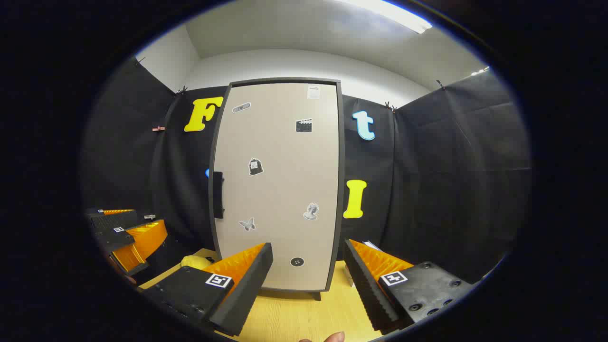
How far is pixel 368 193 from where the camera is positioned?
1.05m

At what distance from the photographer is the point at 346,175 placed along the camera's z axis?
104.0 cm

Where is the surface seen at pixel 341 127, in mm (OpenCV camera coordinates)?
(112, -165, 437)

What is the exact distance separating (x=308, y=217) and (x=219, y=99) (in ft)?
3.39

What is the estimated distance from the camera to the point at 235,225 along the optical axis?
0.41 m

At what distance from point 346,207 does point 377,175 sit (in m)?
0.36

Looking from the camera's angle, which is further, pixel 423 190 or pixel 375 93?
pixel 375 93

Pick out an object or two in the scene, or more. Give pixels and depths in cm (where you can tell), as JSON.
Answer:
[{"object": "handle", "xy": [218, 195], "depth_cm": 40.8}, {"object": "coaster", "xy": [196, 262]}]

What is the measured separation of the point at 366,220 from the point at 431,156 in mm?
699

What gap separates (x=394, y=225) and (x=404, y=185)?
1.126ft

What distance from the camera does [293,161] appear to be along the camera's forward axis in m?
0.43

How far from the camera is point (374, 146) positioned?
106.0 centimetres

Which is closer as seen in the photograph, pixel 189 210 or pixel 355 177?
pixel 189 210

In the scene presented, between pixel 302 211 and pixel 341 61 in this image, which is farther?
pixel 341 61

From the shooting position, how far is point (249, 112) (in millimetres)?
431

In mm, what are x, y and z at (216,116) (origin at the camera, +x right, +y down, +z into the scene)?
(-587, -437, 818)

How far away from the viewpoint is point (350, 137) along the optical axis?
1.04m

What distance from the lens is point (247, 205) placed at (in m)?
0.42
